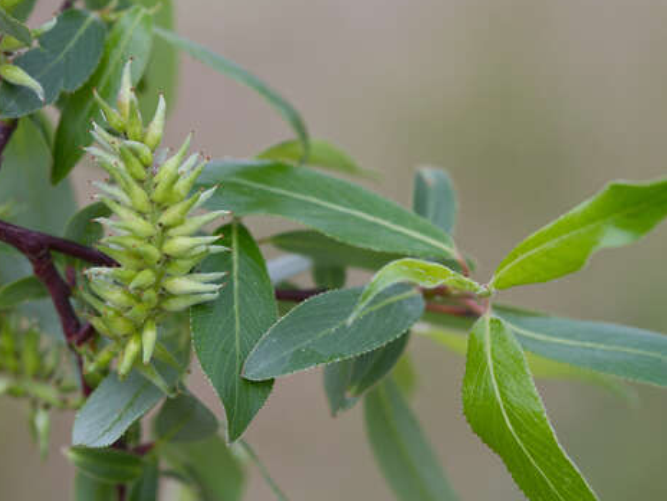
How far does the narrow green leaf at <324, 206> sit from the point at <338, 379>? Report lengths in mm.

25 mm

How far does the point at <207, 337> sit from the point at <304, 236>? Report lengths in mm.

45 mm

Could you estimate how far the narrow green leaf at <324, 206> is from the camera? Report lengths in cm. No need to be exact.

17 cm

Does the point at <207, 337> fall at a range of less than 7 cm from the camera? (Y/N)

N

